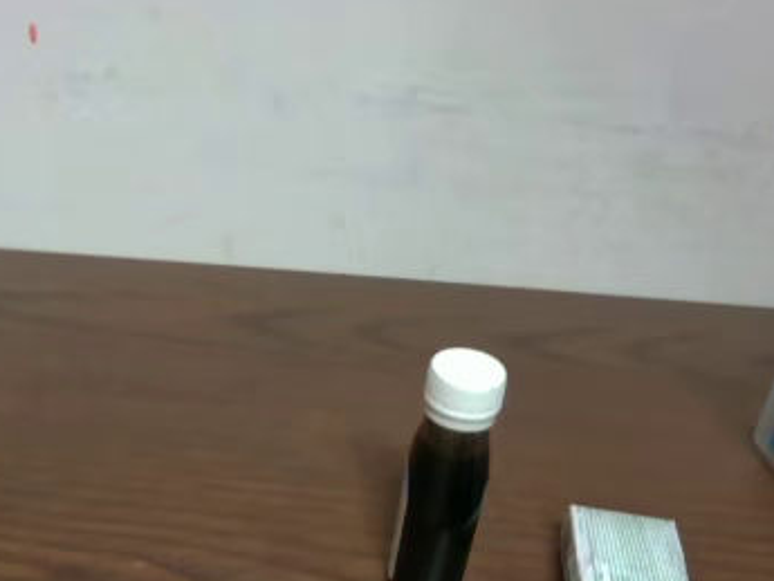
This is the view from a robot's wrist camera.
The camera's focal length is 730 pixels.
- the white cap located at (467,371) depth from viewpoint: 27 cm
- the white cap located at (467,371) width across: 3 cm
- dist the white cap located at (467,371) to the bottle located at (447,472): 4 cm
